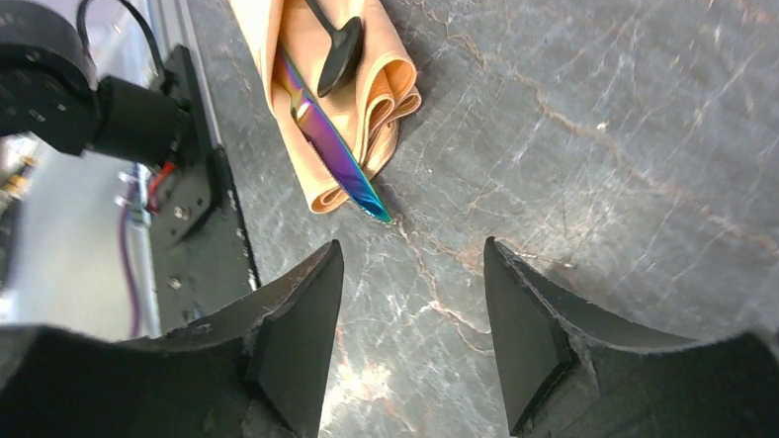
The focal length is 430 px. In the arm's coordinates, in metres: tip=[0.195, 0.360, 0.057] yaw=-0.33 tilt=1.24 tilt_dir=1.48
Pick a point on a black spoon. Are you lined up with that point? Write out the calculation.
Black spoon: at (347, 37)
Spot straight below the gripper: (475, 265)
Error right in the image ≈ -0.066 m
Error up in the image ≈ 0.133 m
Image right, in the arm's axes = (cos(yaw), sin(yaw)) = (cos(-0.33), sin(-0.33)) = (0.946, -0.324)
Image up, in the arm's axes = (-sin(yaw), cos(yaw)) = (0.324, 0.946)
Move = error right × image right + error up × image up = -0.066 × (0.946, -0.324) + 0.133 × (0.324, 0.946) = (-0.019, 0.147) m
Target = tip + move = (0.195, 0.360) + (-0.019, 0.147) = (0.176, 0.507) m
Distance to move = √((-0.019)² + 0.147²) = 0.148 m
Lined up (within 0.02 m)? 0.148 ≥ 0.02, so no
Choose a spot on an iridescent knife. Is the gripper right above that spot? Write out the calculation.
Iridescent knife: at (315, 126)
Spot straight below the gripper: (475, 265)
Error right in the image ≈ -0.096 m
Error up in the image ≈ 0.089 m
Image right, in the arm's axes = (cos(yaw), sin(yaw)) = (cos(-0.33), sin(-0.33)) = (0.946, -0.324)
Image up, in the arm's axes = (-sin(yaw), cos(yaw)) = (0.324, 0.946)
Move = error right × image right + error up × image up = -0.096 × (0.946, -0.324) + 0.089 × (0.324, 0.946) = (-0.062, 0.115) m
Target = tip + move = (0.195, 0.360) + (-0.062, 0.115) = (0.133, 0.475) m
Distance to move = √((-0.062)² + 0.115²) = 0.131 m
Lined up (within 0.02 m)? 0.131 ≥ 0.02, so no
